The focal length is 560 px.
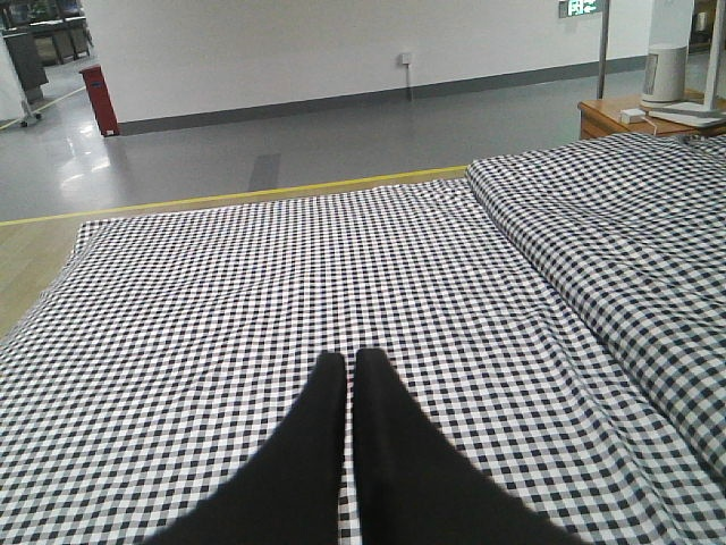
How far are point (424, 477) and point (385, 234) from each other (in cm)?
117.3

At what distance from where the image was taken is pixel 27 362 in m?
0.99

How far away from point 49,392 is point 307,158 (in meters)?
2.88

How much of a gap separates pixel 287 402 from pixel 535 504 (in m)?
0.35

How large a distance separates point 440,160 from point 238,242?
84.23 inches

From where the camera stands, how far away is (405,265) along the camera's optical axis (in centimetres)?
111.2

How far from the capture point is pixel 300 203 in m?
1.49

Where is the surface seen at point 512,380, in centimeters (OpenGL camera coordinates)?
(22.4, -18.3, -77.4)

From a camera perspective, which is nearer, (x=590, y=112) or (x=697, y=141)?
(x=697, y=141)

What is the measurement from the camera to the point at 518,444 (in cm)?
67.6

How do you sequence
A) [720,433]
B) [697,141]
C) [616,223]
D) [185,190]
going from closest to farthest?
[720,433] → [616,223] → [697,141] → [185,190]

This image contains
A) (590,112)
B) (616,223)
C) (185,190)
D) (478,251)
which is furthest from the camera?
(185,190)

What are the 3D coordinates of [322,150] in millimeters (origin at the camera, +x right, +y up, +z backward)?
(-178, 657, -3768)

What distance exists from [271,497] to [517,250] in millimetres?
1076

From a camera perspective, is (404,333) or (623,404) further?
(404,333)

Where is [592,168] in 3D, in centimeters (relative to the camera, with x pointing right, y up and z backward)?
(53.7, 17.5, -124.1)

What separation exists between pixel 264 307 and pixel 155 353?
204 mm

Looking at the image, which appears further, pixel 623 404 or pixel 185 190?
pixel 185 190

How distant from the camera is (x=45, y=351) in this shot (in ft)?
3.32

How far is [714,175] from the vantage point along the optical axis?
1.09 metres

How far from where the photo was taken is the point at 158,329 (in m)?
1.02

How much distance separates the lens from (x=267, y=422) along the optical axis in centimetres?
76.7

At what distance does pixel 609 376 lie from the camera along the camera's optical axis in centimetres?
74.4
